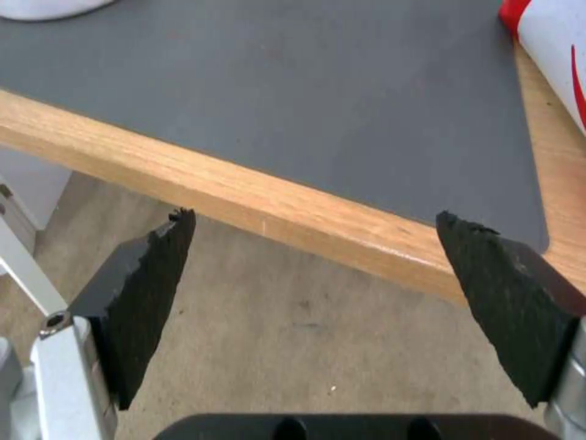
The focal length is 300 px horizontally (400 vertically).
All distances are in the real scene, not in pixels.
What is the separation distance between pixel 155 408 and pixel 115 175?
0.792 m

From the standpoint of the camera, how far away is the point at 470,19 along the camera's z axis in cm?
37.6

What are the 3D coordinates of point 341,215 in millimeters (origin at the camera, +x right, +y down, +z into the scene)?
(38, -4, 233)

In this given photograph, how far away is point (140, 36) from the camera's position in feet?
1.221

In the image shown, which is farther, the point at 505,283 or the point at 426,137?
the point at 426,137

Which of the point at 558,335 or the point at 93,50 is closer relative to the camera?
the point at 558,335

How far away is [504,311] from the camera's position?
0.090 meters

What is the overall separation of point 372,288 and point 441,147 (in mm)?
820

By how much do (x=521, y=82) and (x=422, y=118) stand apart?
122 millimetres

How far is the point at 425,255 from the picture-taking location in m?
0.216

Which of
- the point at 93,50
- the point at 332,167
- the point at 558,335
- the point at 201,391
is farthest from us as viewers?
the point at 201,391

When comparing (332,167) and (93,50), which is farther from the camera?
(93,50)

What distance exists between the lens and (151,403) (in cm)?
89.2

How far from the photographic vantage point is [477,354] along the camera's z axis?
3.042 feet

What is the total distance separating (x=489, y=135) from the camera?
27.0cm

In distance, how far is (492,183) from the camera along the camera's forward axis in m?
0.243

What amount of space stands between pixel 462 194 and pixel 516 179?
0.050 metres

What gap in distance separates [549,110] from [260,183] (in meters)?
0.283

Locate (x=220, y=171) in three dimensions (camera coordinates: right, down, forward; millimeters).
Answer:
(-62, -32, 256)

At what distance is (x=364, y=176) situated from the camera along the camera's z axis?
0.249 metres

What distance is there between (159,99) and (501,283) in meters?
0.316

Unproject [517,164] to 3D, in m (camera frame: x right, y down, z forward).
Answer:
(0.193, -0.037, 0.252)

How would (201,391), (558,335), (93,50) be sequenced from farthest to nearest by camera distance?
(201,391) > (93,50) > (558,335)
